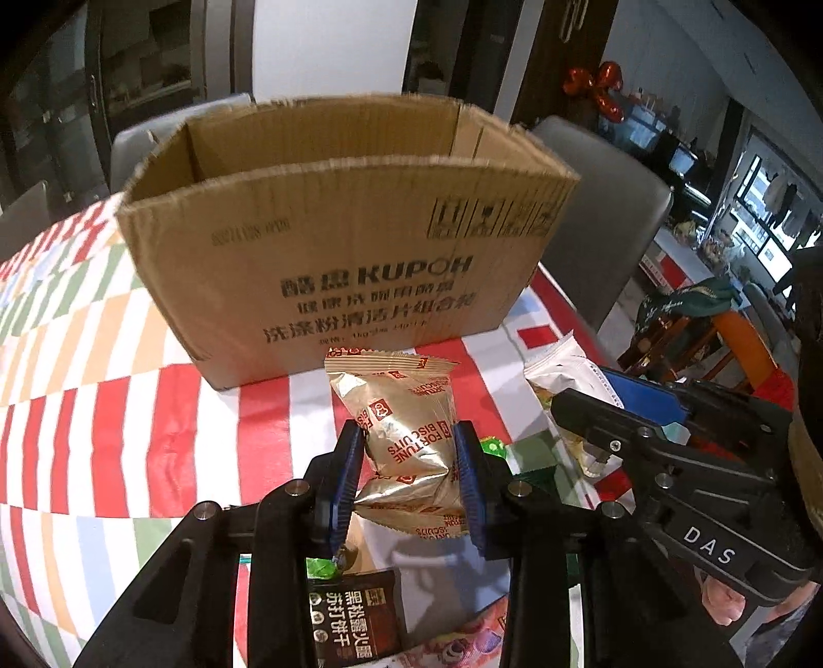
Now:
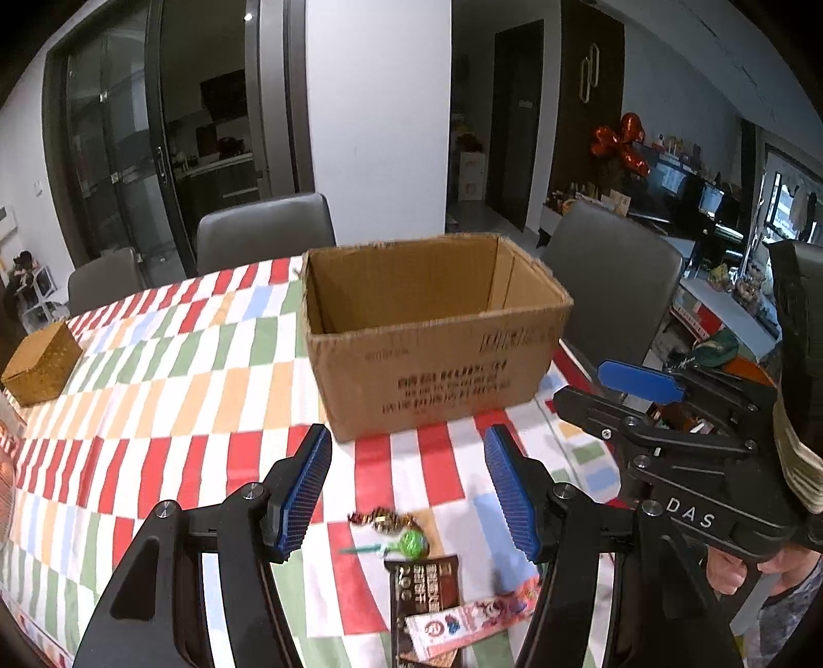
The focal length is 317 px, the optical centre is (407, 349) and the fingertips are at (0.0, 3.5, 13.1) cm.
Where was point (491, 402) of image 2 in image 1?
[444, 327]
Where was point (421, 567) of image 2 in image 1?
[338, 596]
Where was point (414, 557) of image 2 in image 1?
[328, 577]
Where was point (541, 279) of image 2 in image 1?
[526, 151]
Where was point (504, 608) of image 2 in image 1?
[469, 648]
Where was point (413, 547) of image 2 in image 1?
[324, 564]
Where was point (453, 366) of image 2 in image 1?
[380, 260]
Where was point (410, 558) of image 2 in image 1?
[323, 579]
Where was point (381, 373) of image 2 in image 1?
[248, 269]
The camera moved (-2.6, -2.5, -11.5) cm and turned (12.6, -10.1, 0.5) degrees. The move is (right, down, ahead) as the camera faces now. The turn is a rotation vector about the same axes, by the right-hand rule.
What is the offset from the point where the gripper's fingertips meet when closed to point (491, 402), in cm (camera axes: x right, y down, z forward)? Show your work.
In image 1: (444, 327)
Lens distortion: too large to triangulate
Depth by eye ~ 33.3 cm
Right of the camera ~ 9.2 cm
Down from the camera ~ 5.7 cm
From the fingertips = (right, down, depth) - fingertips = (9.2, 5.7, 33.3) - (0.0, 3.5, 13.1) = (9.2, 2.2, 20.2) cm
Between the fingers? no
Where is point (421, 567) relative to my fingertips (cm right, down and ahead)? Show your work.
In image 1: (338, 596)
Lens distortion: large, but it mostly cancels out here
Corrected for the turn = (338, 596) rotated by (-12.6, 10.1, -0.5) degrees = (389, 725)
Disparity in y = 725 - 567 = 158 px
Pixels from centre = 725 - 349 = 376 px
Depth = (focal length * move down - pixels from centre * move ahead) / disparity = (317 * (-2.5) - 376 * (-11.5)) / 158 = (-792.5 - (-4324)) / 158 = 3531.5 / 158 = 22.4 cm
Right of the camera ~ 1.2 cm
Down from the camera ~ 18.6 cm
From the fingertips = (right, down, depth) - fingertips = (1.2, 18.6, 22.4) - (0.0, 3.5, 13.1) = (1.2, 15.1, 9.3) cm
Between the fingers? no
